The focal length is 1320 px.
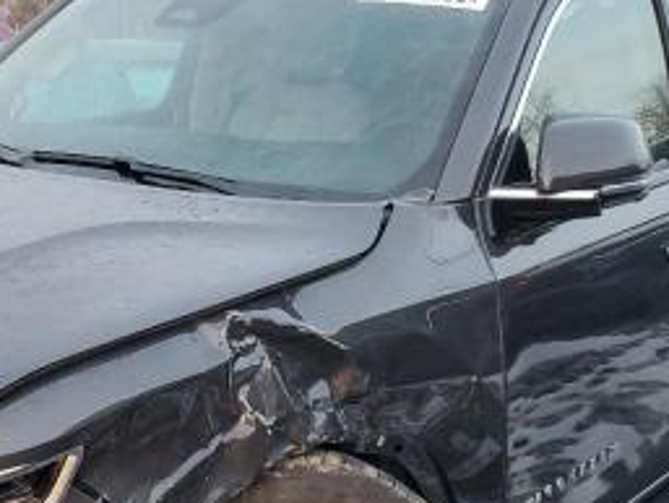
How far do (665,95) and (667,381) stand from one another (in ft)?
2.58

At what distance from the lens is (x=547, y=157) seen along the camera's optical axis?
2.95 meters

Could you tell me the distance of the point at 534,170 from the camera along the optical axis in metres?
3.08

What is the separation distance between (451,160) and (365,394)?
25.7 inches

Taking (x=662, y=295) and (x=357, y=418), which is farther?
(x=662, y=295)

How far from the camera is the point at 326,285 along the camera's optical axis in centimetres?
257

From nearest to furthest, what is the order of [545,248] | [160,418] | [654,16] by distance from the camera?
[160,418] → [545,248] → [654,16]

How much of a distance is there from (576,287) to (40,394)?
1.53m

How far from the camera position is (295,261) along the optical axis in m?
2.56

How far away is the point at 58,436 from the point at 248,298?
53 cm

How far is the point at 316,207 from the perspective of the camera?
283 centimetres

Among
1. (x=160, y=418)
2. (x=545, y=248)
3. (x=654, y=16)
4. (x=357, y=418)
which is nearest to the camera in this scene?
(x=160, y=418)

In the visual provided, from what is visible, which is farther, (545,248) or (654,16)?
(654,16)

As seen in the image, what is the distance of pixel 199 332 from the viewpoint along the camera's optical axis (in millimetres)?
2293

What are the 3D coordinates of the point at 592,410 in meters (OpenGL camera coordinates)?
(0.62, -0.39, -3.29)

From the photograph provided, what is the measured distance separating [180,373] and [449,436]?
30.5 inches

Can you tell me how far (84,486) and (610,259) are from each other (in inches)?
66.5

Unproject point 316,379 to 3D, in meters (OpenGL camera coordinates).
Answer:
(-0.03, -0.24, -2.45)

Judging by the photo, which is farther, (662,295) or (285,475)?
(662,295)

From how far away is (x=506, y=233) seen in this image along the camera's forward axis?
9.78 feet

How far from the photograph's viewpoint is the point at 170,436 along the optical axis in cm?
215

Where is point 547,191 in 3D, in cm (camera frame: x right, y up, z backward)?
(46, 13, -295)

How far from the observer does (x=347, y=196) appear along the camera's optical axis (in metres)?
2.90
